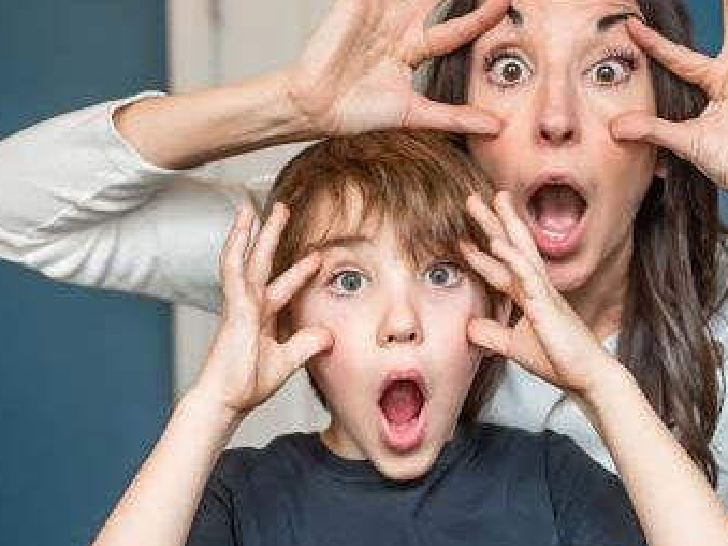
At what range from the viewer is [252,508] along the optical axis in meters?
1.35

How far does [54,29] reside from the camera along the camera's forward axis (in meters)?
3.26

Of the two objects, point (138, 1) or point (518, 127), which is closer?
point (518, 127)

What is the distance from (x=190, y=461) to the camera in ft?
4.02

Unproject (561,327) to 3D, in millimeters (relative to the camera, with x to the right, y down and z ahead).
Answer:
(149, 41, 1269)

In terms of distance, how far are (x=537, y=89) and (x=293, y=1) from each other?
1.65 metres

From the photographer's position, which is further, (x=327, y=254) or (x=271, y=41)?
(x=271, y=41)

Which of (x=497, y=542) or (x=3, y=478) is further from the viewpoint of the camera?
(x=3, y=478)

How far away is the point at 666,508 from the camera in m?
1.22

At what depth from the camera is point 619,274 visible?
65.5 inches

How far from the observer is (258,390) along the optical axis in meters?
1.27

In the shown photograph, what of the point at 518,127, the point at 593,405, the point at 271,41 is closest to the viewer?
the point at 593,405

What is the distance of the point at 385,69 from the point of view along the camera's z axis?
1499mm

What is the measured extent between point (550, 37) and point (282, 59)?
1605 millimetres

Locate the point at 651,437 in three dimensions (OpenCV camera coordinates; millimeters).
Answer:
(212, 121, 1240)

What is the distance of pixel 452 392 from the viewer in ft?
4.39

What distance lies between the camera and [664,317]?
1602mm

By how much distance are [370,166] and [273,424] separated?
168 centimetres

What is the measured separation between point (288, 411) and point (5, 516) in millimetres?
614

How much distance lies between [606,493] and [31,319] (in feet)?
6.65

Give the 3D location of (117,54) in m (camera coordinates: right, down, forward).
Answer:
(-0.47, -0.41, 3.25)

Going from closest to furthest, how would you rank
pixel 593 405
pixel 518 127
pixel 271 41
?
pixel 593 405
pixel 518 127
pixel 271 41

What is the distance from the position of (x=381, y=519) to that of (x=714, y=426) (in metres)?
0.41
